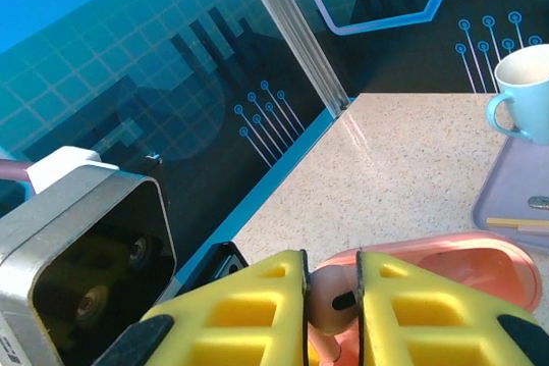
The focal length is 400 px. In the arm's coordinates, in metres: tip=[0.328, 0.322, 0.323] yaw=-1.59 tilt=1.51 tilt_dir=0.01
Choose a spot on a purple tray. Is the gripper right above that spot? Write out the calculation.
Purple tray: at (526, 171)
Where the gripper would land: (333, 273)
Error right in the picture ~ 0.114 m
Error up in the picture ~ 0.321 m
Picture right, in the arm's axes = (cos(yaw), sin(yaw)) = (cos(-1.59), sin(-1.59)) = (-0.019, -1.000)
Picture up, in the arm's axes = (-sin(yaw), cos(yaw)) = (1.000, -0.019)
Move = error right * picture right + error up * picture up = 0.114 * (-0.019, -1.000) + 0.321 * (1.000, -0.019) = (0.319, -0.120) m
New position = tip + move = (0.328, 0.322) + (0.319, -0.120) = (0.647, 0.202) m
Distance to move = sqrt(0.319**2 + (-0.120)**2) = 0.341 m
Lined up (within 0.02 m)? 0.341 >= 0.02, so no
